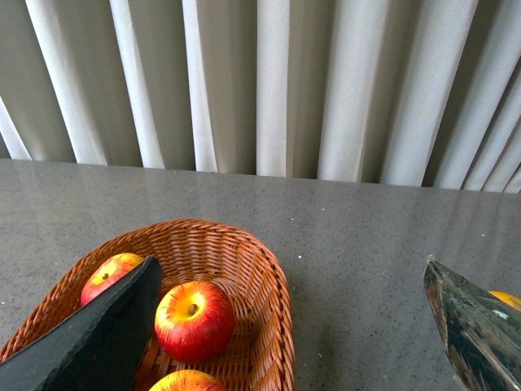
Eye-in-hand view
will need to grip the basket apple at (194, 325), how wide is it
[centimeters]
It's about 6.9 cm across.
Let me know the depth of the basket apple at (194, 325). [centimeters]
Approximately 27.4 cm.
